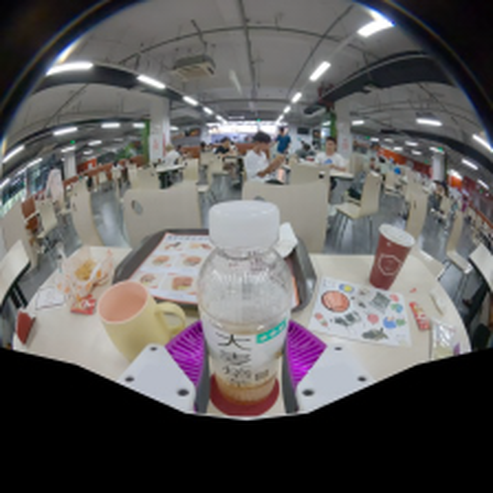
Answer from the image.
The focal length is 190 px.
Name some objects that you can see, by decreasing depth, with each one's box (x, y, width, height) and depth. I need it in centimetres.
beige chair: [350, 152, 15, 24]; 503.2 cm
beige chair: [97, 172, 13, 17]; 500.7 cm
beige chair: [209, 156, 20, 42]; 370.6 cm
beige chair: [385, 169, 16, 27]; 361.9 cm
beige chair: [183, 158, 15, 25]; 309.0 cm
beige chair: [132, 167, 29, 22]; 189.8 cm
beige chair: [337, 172, 44, 77]; 158.1 cm
beige chair: [242, 180, 86, 73]; 71.4 cm
beige chair: [123, 183, 79, 66]; 70.5 cm
white napkin: [275, 222, 22, 36]; 46.2 cm
illustrated paper sheet: [308, 277, 104, 69]; 30.8 cm
dark red paper cup: [370, 224, 44, 67]; 28.6 cm
yellow mug: [97, 282, 88, 79]; 24.9 cm

